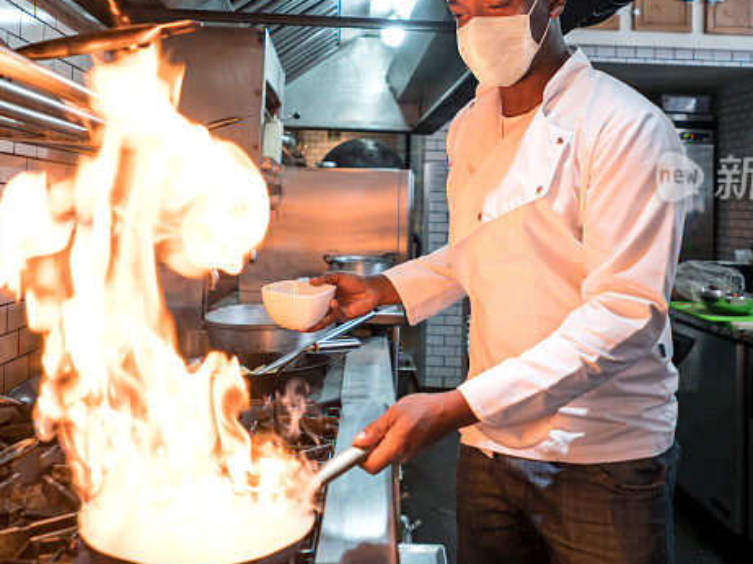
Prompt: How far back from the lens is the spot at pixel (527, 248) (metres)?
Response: 1.48 m

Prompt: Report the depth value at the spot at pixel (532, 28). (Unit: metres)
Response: 1.53 m

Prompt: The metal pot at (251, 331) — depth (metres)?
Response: 2.04 m

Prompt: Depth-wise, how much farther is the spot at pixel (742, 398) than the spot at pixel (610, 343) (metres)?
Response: 1.76 m

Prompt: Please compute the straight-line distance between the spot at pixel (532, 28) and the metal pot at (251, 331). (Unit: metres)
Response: 0.98 m

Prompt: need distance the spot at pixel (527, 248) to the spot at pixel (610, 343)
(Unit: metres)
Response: 0.26 m

